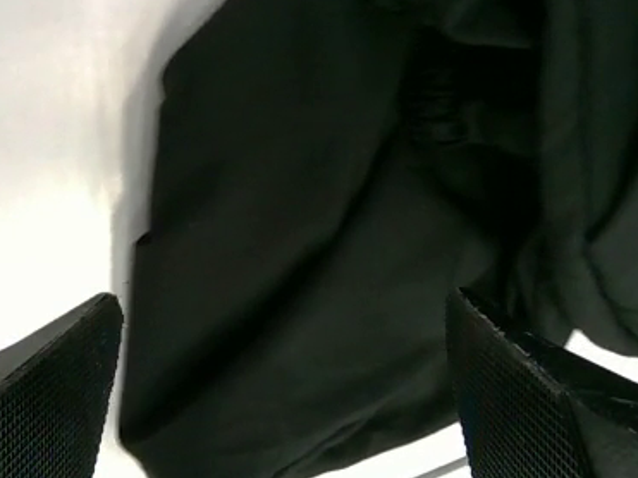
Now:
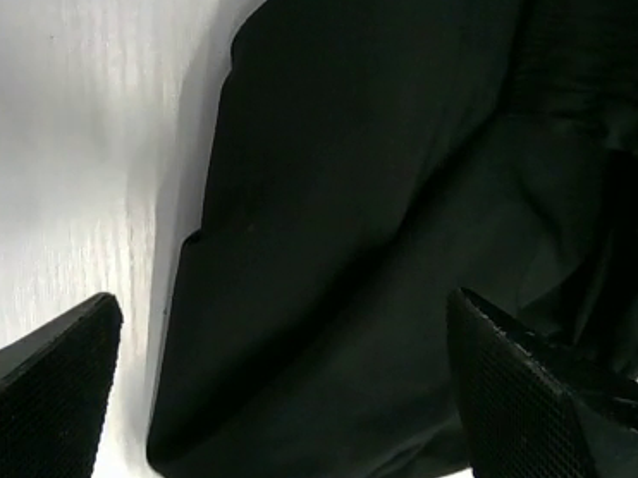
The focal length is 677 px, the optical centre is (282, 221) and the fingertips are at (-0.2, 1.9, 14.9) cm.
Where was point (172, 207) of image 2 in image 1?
[123, 210]
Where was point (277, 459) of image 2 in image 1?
[229, 438]
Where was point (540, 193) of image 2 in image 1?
[458, 188]
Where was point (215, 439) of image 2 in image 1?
[175, 415]
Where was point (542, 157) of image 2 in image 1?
[450, 158]
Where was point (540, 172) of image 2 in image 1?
[453, 171]
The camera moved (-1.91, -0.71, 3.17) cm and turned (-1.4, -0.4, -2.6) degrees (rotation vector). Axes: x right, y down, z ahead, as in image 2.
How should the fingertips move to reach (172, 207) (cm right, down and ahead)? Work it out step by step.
In image 1: (123, 210)
Lens distortion: small
With the camera's turn undone = (123, 210) rotated by (1.4, 0.4, 2.6) degrees = (129, 186)
Shift in x = 129 − 172 = -43 px
Pixels from centre = 129 − 282 = -153 px
Depth = (focal length × move right − pixels from centre × move ahead) ÷ shift = (677 × (-1.91) − (-153) × 3.17) ÷ (-43) = (-1293.07 − (-485.01)) ÷ (-43) = -808.06 ÷ (-43) = 18.8 cm
Right of the camera = (x − centre x) × depth ÷ focal length = (172 − 282) × 18.8 ÷ 677 = -3.1 cm
Down from the camera = (y − centre y) × depth ÷ focal length = (207 − 221) × 18.8 ÷ 677 = -0.4 cm
From the fingertips = (right, down, depth) − fingertips = (-3.1, -0.4, 18.8) − (-0.2, 1.9, 14.9) = (-2.9, -2.3, 3.9) cm
Between the fingers? no
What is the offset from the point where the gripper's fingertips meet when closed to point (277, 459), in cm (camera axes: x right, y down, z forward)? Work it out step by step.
In image 1: (229, 438)
Lens distortion: small
With the camera's turn undone = (229, 438) rotated by (1.4, 0.4, 2.6) degrees = (225, 417)
Shift in x = 225 − 277 = -52 px
Pixels from centre = 225 − 282 = -57 px
Depth = (focal length × move right − pixels from centre × move ahead) ÷ shift = (677 × (-1.91) − (-57) × 3.17) ÷ (-52) = (-1293.07 − (-180.69)) ÷ (-52) = -1112.38 ÷ (-52) = 21.4 cm
Right of the camera = (x − centre x) × depth ÷ focal length = (277 − 282) × 21.4 ÷ 677 = -0.2 cm
Down from the camera = (y − centre y) × depth ÷ focal length = (459 − 221) × 21.4 ÷ 677 = 7.5 cm
From the fingertips = (right, down, depth) − fingertips = (-0.2, 7.5, 21.4) − (-0.2, 1.9, 14.9) = (0.0, 5.6, 6.5) cm
Between the fingers? no
